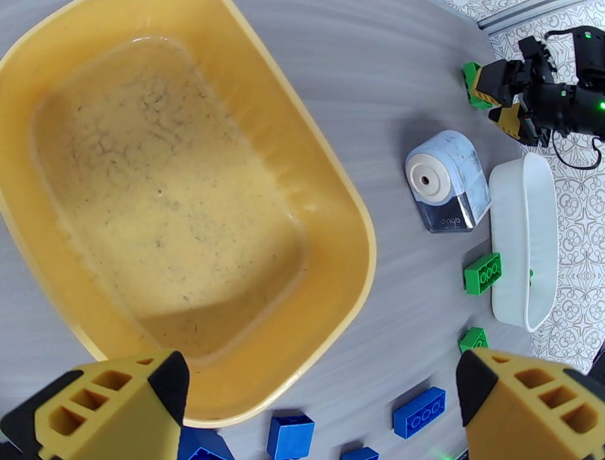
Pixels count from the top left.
Suppose a camera move to centre the yellow tray near 184,212 is too small. Which side of centre will the yellow tray near 184,212 still be on, right or left? -> left
Ranked by vertical place in the image, with rank 1 nearest the top edge, which of the stray green lego near 482,274 or the blue lego near 423,409 has the higher-numbered rank? -> the blue lego
